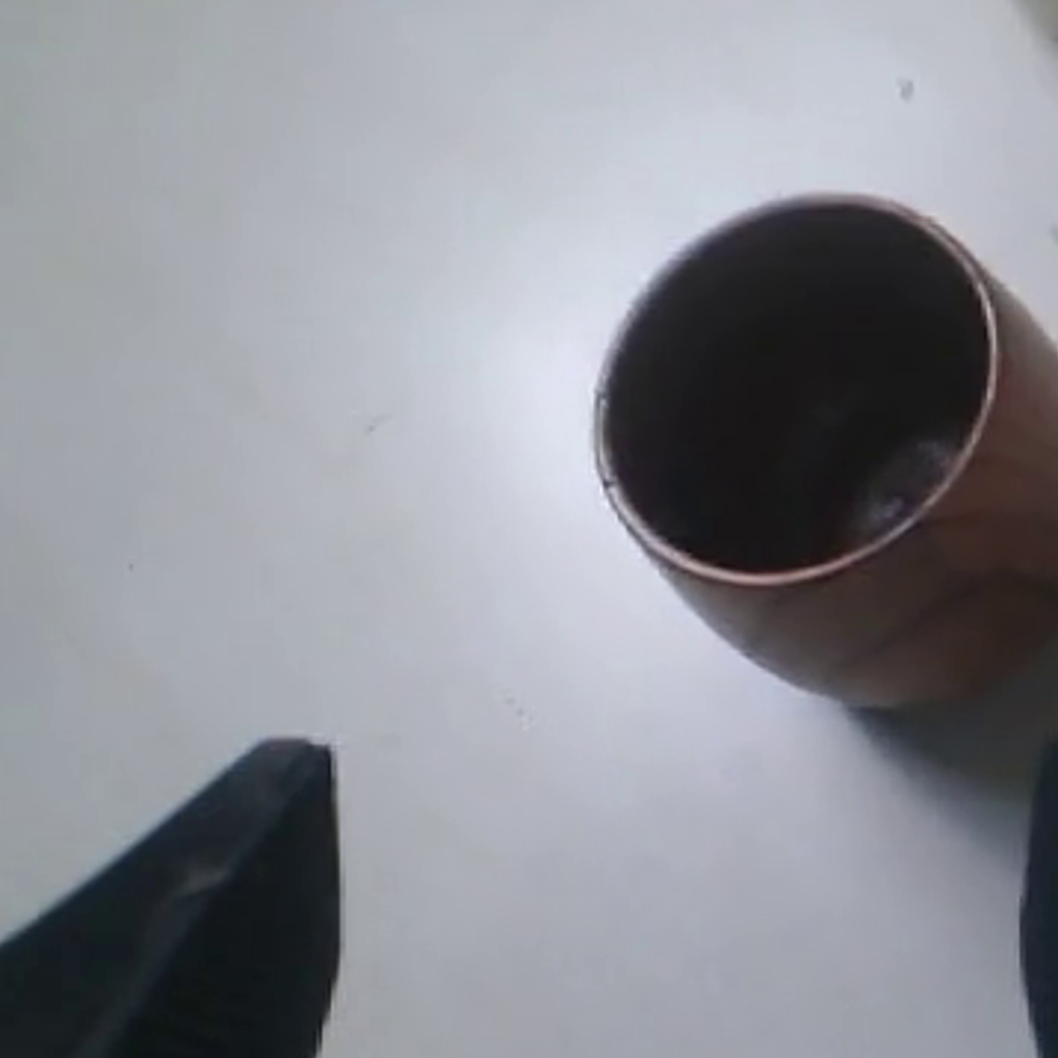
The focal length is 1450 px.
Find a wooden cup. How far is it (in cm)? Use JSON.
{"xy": [849, 444], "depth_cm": 28.2}
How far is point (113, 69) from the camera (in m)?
0.476
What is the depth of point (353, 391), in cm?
37.0
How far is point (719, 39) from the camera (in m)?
0.362
